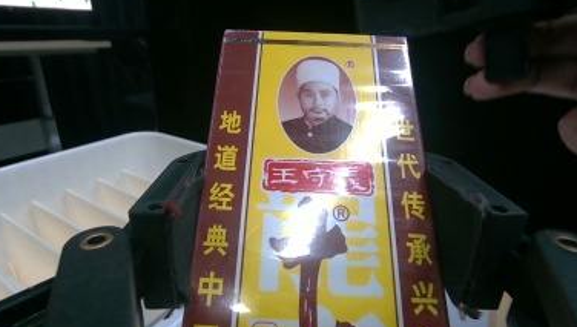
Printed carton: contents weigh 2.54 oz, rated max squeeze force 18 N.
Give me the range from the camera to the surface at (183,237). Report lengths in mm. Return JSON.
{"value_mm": 66}
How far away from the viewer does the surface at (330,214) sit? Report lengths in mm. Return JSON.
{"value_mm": 74}
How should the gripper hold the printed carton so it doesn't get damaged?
Grip it evenly on both sides with light force so the cardboard doesn't crush.
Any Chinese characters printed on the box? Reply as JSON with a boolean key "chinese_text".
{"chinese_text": true}
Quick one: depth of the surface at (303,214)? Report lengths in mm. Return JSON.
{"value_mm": 74}
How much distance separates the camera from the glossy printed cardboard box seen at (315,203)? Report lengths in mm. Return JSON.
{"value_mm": 75}
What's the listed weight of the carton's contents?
The carton's contents are listed at 2.54 oz.
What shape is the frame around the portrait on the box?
an upright oval
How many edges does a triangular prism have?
nine edges
